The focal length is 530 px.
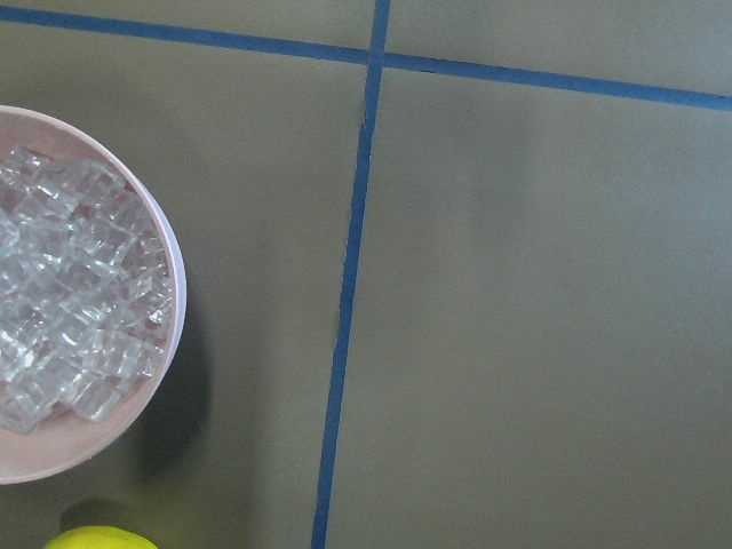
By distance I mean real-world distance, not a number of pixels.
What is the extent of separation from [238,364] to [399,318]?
120mm

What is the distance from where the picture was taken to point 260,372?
0.379 m

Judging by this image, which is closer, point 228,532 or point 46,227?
point 46,227

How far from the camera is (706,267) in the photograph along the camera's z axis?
38.1 centimetres

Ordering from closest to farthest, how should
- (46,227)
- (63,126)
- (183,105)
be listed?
(63,126) < (46,227) < (183,105)

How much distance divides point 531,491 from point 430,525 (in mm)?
78

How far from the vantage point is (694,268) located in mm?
381

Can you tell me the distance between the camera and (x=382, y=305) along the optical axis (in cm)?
37.8

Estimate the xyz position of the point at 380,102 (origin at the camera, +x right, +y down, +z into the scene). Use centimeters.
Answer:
(0.9, -12.0, 37.1)

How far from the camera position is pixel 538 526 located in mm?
387

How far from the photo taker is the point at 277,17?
36.8 cm

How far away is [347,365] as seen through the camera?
38.0 cm

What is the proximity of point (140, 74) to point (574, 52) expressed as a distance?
1.000 feet

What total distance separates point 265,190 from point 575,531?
335 millimetres

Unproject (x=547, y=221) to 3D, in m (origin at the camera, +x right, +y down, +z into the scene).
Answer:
(0.128, -0.037, 0.377)

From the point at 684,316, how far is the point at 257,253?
0.310m

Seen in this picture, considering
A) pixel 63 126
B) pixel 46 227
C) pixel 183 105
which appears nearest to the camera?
pixel 63 126

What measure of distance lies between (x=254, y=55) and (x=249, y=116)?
0.138 ft

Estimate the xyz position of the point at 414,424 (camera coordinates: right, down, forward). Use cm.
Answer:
(3.4, 11.0, 38.3)

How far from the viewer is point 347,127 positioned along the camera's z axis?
37.2cm

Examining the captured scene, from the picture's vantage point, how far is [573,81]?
0.373 m

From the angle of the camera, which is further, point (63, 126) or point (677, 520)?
point (677, 520)

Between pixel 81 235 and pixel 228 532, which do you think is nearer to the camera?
pixel 81 235
